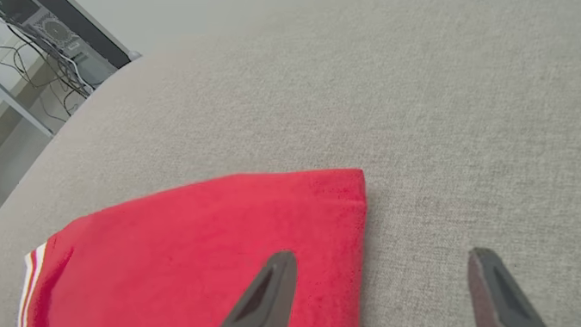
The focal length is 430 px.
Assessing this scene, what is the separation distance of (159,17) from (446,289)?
88.7 centimetres

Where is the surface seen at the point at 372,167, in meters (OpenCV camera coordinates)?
(0.042, 0.002, 0.220)

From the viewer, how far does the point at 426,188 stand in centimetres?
18.7

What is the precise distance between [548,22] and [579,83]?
5.5cm

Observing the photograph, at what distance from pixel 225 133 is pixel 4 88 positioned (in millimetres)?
1459

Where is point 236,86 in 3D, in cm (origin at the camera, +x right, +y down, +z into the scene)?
(-4.4, -6.4, 39.1)

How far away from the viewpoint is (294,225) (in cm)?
19.1

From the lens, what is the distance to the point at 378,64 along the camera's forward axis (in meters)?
0.28

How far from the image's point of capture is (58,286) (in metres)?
0.26

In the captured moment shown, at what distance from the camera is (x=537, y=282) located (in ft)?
0.43

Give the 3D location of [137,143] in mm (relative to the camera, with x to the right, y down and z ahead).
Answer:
(-137, -16, 431)

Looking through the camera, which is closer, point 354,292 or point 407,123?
point 354,292

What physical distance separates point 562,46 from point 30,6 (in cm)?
143.5

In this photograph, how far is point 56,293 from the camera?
0.26 meters

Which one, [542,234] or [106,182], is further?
[106,182]

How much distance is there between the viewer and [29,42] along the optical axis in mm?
1393

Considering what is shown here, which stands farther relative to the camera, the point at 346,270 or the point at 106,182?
the point at 106,182

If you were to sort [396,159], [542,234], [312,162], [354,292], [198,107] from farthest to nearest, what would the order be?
[198,107] → [312,162] → [396,159] → [354,292] → [542,234]

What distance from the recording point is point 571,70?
0.595 feet

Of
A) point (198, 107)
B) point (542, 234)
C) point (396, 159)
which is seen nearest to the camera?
point (542, 234)

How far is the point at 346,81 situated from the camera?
0.944 ft

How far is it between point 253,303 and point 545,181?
0.415ft

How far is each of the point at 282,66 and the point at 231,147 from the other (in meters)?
0.08
